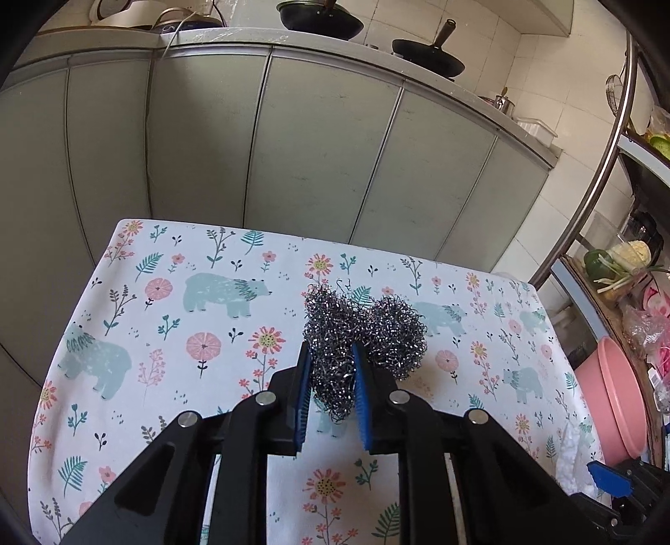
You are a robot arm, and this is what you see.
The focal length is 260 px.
closer: the floral tablecloth at pixel x=168, y=327 or the steel wool scrubber at pixel x=360, y=336:
the steel wool scrubber
the point at x=294, y=256 camera depth:
8.4 inches
direct distance the floral tablecloth at pixel x=168, y=327–the steel wool scrubber at pixel x=360, y=336:
4.9 inches
camera depth of the point at x=498, y=172:
30.8 inches
estimated depth of the point at x=202, y=152:
26.3 inches
dist the point at x=498, y=172 to the point at x=294, y=256:
38.2 inches
farthest of the point at x=192, y=333 and the point at x=191, y=109:
the point at x=191, y=109
